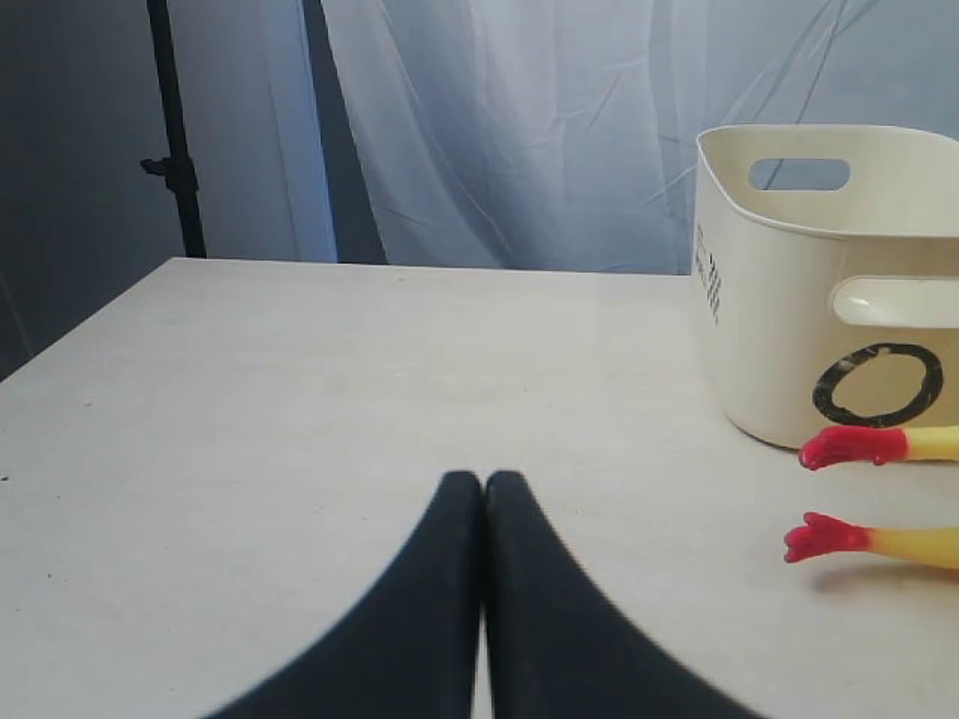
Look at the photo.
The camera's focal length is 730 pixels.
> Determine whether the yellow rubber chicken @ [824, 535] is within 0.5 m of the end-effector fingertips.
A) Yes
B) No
A
